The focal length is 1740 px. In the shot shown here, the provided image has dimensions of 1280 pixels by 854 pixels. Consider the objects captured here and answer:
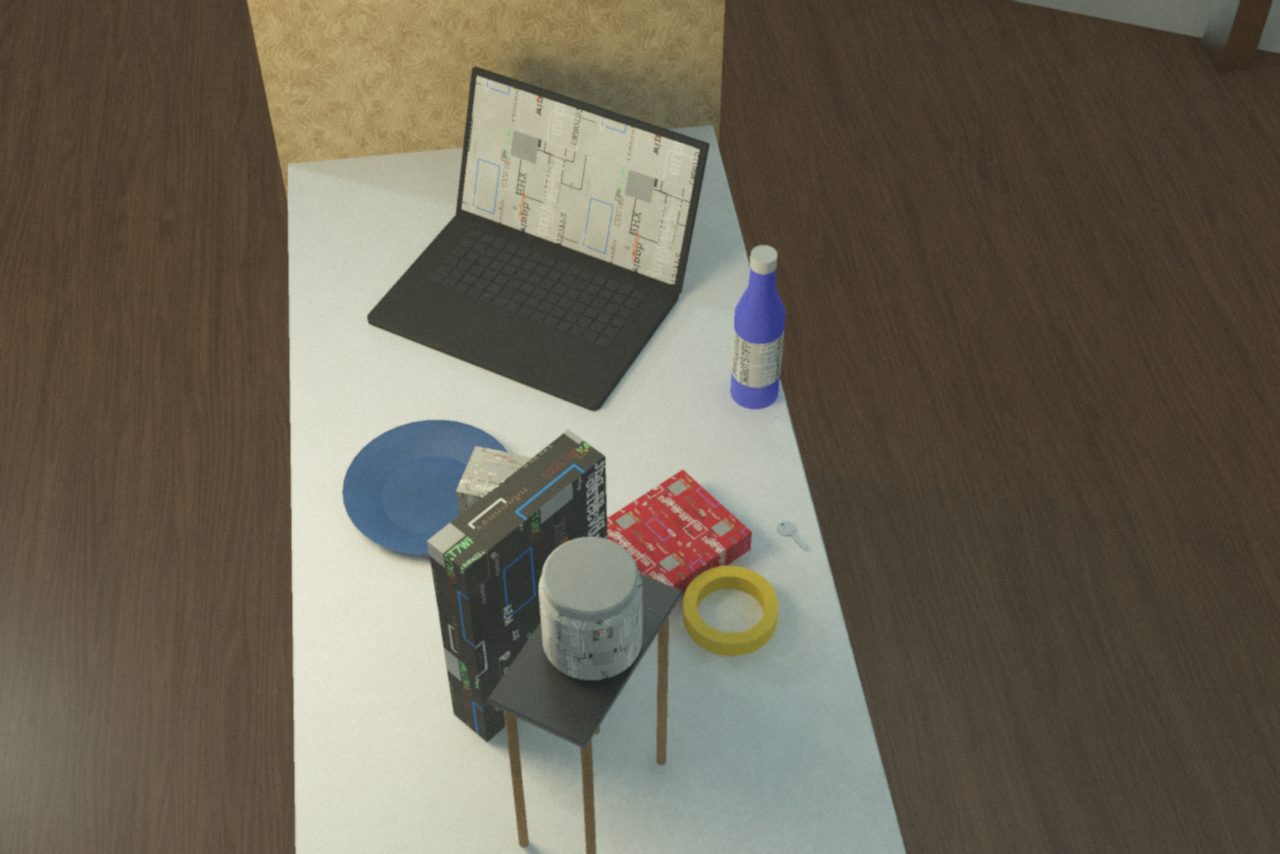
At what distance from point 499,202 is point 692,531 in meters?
0.597

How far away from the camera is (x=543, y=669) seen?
60.97 inches

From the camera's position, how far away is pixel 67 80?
149.59 inches

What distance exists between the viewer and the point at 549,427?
6.944 ft

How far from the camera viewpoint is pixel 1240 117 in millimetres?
3710

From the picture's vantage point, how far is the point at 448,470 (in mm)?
2067

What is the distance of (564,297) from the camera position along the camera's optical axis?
224.9 centimetres

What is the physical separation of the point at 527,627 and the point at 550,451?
191 millimetres

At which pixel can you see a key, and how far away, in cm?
[790, 532], 200.5 cm

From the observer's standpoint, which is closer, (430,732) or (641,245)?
(430,732)

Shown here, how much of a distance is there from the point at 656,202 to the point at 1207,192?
1.766 meters

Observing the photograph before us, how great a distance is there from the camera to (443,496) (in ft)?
6.694

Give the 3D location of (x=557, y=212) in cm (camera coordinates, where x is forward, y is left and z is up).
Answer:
(228.4, 10.8, 28.1)

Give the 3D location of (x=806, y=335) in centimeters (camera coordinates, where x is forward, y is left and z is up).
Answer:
(328.3, -31.4, 17.2)

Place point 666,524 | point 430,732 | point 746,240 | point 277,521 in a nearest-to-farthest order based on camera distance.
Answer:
point 430,732 → point 666,524 → point 277,521 → point 746,240

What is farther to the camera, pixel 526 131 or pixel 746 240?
pixel 746 240

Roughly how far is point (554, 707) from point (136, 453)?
178.1 cm

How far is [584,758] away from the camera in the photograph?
154.5cm

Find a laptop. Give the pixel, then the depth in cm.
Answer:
(553, 242), 230.6 cm
